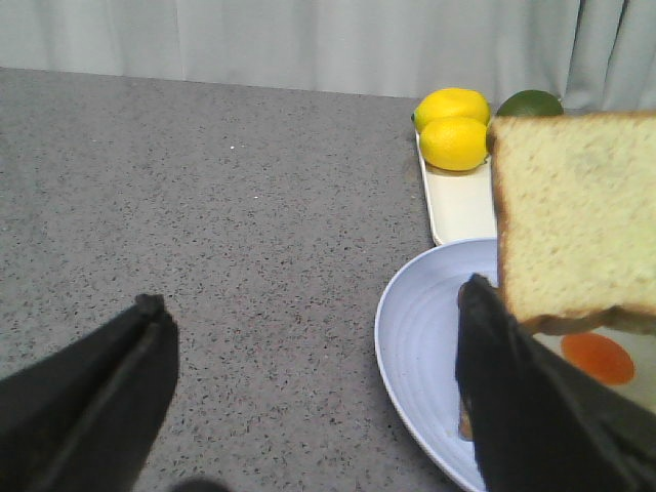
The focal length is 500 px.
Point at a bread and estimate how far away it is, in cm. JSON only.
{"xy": [575, 176], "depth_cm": 16.2}
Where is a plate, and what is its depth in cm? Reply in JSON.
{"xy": [415, 335], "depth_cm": 34.6}
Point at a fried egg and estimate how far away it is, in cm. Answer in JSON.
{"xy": [618, 358], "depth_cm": 30.3}
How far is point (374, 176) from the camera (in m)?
0.526
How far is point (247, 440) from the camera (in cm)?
28.4
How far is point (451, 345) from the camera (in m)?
0.343
